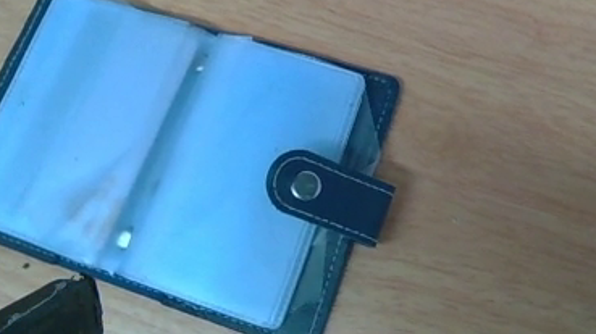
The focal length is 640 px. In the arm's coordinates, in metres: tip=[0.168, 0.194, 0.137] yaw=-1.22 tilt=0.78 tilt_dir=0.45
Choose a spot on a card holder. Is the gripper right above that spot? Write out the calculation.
Card holder: at (172, 158)
Spot straight below the gripper: (432, 309)
Offset right in the picture ~ -0.094 m
Offset up in the picture ~ 0.052 m
Picture right, in the arm's axes = (cos(yaw), sin(yaw)) = (cos(-1.22), sin(-1.22)) = (0.344, -0.939)
Picture up, in the arm's axes = (-sin(yaw), cos(yaw)) = (0.939, 0.344)
Move = offset right * picture right + offset up * picture up = -0.094 * (0.344, -0.939) + 0.052 * (0.939, 0.344) = (0.016, 0.106) m
Target = tip + move = (0.168, 0.194) + (0.016, 0.106) = (0.184, 0.300) m
Distance to move = sqrt(0.016**2 + 0.106**2) = 0.107 m
Lined up (within 0.02 m)? 0.107 >= 0.02, so no
